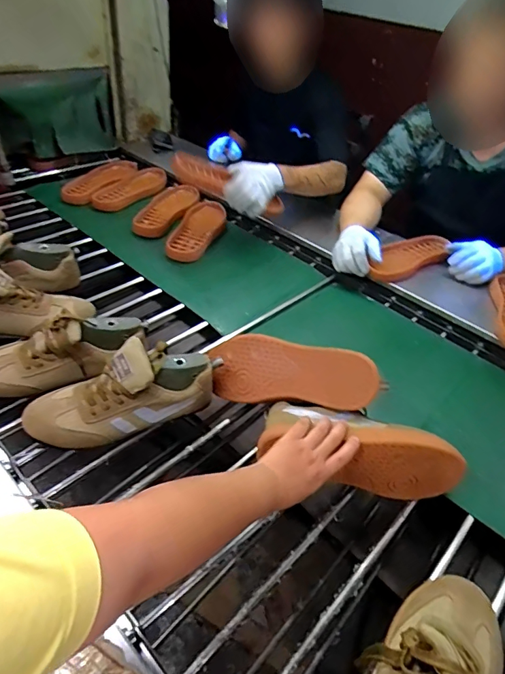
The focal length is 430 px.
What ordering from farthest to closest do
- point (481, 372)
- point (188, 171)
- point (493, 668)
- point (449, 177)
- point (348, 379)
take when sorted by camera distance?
1. point (449, 177)
2. point (188, 171)
3. point (481, 372)
4. point (348, 379)
5. point (493, 668)

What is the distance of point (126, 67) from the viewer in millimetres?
1294

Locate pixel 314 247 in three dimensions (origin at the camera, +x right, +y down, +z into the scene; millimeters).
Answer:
(161, -232, 1126)

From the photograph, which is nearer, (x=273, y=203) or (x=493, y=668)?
(x=493, y=668)

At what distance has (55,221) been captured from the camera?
119.2 cm

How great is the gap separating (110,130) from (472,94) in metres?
1.125

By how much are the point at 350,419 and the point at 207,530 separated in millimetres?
297

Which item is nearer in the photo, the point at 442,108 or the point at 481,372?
the point at 481,372

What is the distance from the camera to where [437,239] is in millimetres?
1128

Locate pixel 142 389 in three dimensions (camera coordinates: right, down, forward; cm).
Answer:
(-15.7, 7.4, 62.0)

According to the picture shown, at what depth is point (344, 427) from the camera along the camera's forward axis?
1.955 feet

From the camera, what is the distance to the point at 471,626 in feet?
1.508

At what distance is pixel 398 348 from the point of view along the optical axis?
34.34 inches

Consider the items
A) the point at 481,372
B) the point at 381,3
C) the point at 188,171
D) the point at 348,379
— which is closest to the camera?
the point at 348,379

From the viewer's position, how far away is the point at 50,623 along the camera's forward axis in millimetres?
253

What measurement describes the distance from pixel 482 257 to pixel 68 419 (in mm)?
920

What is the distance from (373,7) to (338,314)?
1.042 meters

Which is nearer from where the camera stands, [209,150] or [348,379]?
[348,379]

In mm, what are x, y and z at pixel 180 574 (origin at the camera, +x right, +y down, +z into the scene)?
(-64, 211, 385)

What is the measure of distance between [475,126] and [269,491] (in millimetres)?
1064

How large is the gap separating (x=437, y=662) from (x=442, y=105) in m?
1.131

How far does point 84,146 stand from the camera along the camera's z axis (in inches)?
55.87

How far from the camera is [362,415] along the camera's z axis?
66.2 cm
